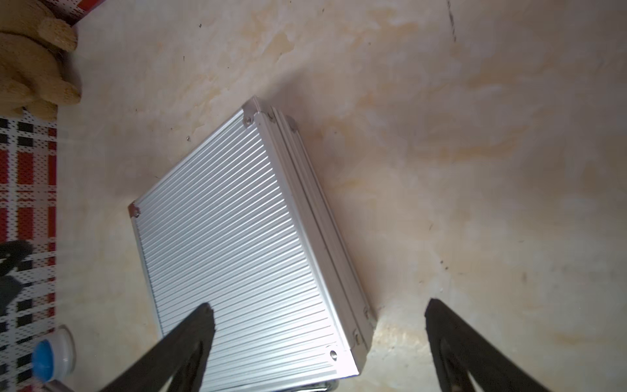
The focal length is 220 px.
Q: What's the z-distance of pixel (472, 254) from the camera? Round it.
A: Its depth is about 0.17 m.
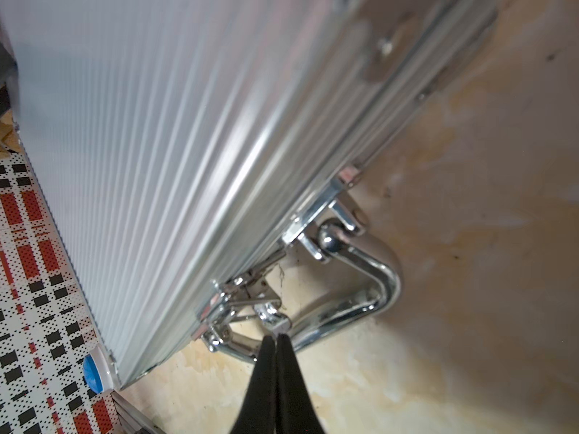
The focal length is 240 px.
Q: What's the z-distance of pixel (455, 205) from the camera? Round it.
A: Its depth is about 0.08 m.
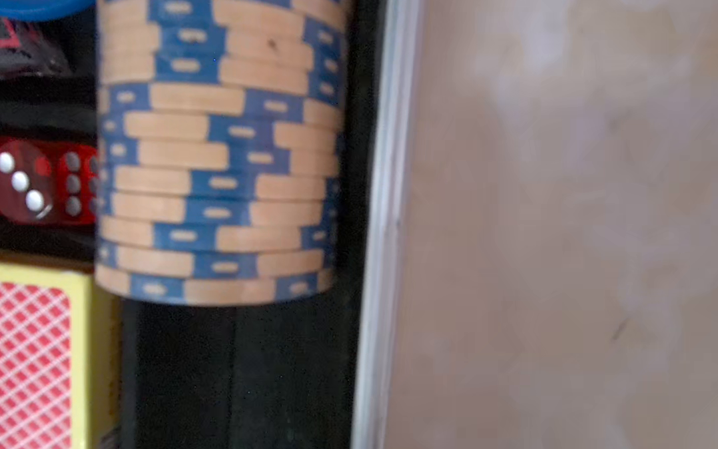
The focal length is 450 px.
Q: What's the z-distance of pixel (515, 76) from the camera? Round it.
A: Its depth is about 0.10 m.
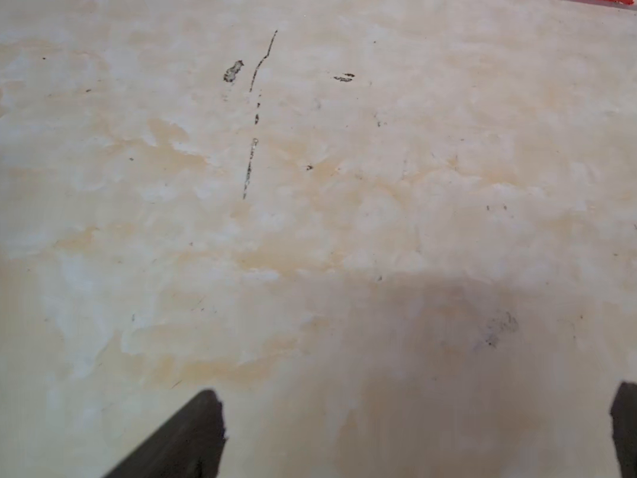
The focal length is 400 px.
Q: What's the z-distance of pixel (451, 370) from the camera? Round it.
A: Its depth is about 0.19 m.
